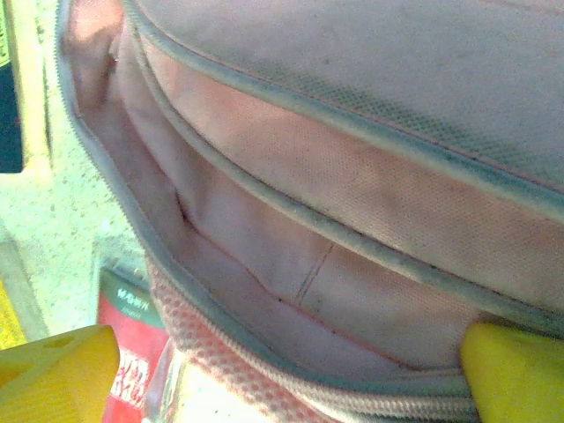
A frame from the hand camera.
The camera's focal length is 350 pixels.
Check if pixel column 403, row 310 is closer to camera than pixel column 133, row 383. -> yes
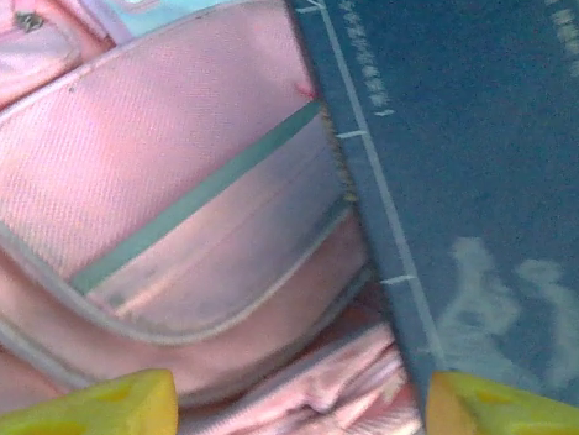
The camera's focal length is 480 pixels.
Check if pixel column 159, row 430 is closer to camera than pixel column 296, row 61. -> yes
